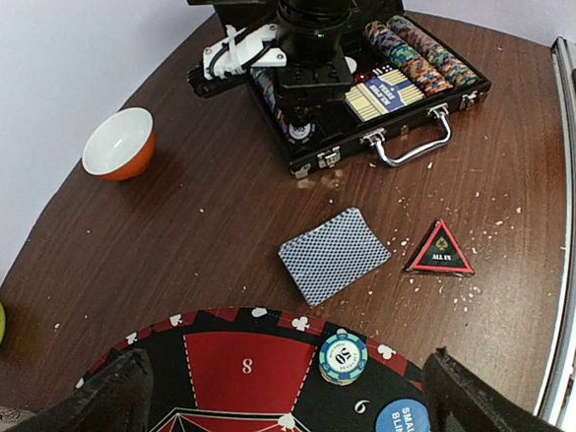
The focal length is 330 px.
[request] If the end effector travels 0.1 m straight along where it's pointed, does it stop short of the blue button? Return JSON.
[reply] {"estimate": false}
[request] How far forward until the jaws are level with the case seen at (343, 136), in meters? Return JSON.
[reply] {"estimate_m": 0.291}
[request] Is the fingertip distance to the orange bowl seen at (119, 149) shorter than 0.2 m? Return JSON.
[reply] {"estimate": false}
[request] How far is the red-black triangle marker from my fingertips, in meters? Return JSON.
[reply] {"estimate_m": 0.250}
